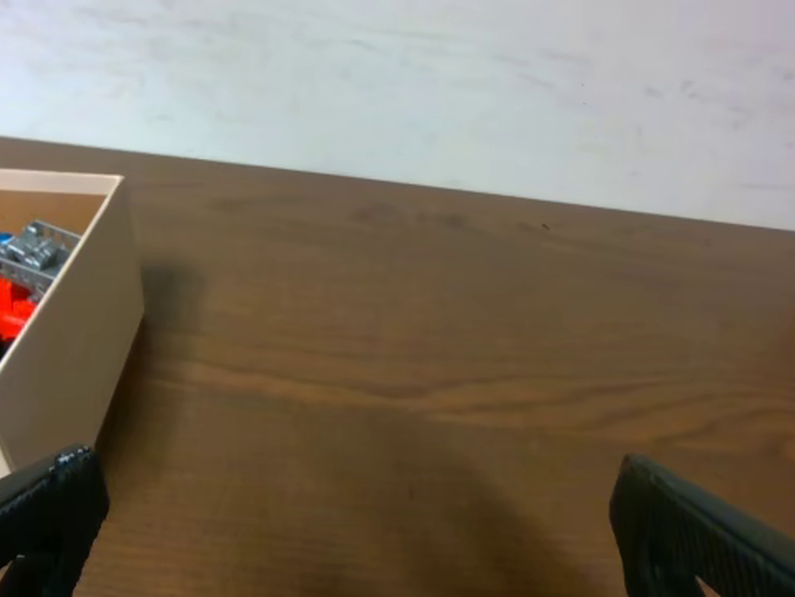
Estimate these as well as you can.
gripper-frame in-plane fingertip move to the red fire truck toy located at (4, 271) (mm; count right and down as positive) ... (-184, 33)
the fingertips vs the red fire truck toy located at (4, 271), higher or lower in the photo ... lower
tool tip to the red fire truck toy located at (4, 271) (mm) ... 264
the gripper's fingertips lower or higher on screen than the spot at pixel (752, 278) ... lower
